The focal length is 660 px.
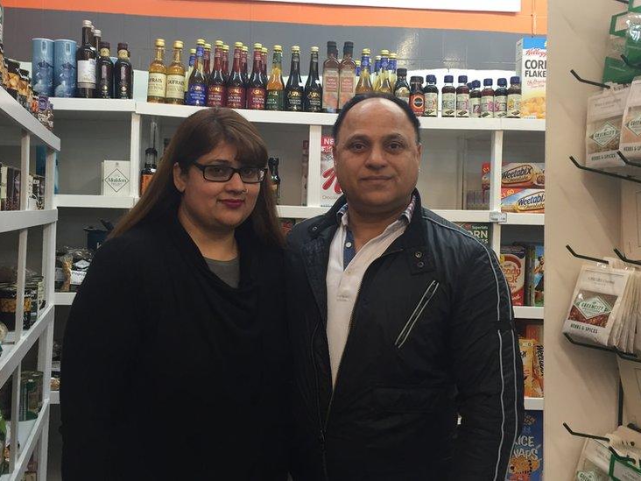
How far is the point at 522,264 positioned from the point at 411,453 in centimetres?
234

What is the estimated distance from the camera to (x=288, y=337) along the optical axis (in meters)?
1.91

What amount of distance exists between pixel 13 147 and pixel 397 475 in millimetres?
2779

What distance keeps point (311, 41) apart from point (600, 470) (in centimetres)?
354

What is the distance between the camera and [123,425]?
176 centimetres

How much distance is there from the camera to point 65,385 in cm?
172

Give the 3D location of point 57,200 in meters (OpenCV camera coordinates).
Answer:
(-1.38, -0.21, 3.45)

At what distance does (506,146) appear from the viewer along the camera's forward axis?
4220 millimetres

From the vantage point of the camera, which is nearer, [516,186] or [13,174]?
[13,174]

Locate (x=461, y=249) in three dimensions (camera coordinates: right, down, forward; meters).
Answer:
(0.39, 0.02, 1.80)

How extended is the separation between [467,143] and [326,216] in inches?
94.0

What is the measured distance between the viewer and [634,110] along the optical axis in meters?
1.65

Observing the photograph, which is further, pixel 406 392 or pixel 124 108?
pixel 124 108

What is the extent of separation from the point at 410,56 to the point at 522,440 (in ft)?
8.62

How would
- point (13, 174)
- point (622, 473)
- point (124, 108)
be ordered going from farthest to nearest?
point (124, 108) > point (13, 174) > point (622, 473)

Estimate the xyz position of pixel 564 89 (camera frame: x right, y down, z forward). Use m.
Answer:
(0.71, -0.44, 1.92)

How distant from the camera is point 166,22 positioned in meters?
4.49

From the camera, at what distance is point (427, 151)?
4191 millimetres

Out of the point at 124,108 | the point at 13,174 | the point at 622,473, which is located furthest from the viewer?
the point at 124,108

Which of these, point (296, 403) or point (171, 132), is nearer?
point (296, 403)

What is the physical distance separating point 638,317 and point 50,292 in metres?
2.83

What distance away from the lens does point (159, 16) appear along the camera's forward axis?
4.49m

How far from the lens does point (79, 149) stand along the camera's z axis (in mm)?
4000
